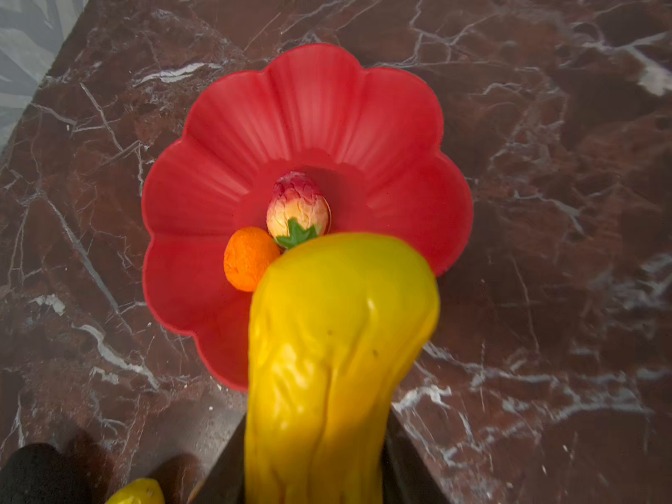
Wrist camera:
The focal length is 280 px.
Q1. How far does the spot at (583, 62) lie from the point of view of this shot?
1. 53.7 centimetres
2. 24.8 centimetres
A1. 2

Q2. Roughly how far is the spot at (447, 223) from the spot at (216, 213) in the actual scene?
1. 19.8 centimetres
2. 60.4 centimetres
3. 34.5 centimetres
4. 105.6 centimetres
A2. 1

Q3. Could you estimate how far the spot at (239, 135) is from the camera?
1. 48.4 centimetres
2. 88.7 centimetres
3. 14.4 centimetres
4. 26.4 centimetres
A3. 4

Q4. Check whether the distance from the camera to the spot at (400, 36) is below 40 centimetres.
1. No
2. Yes
A4. 2

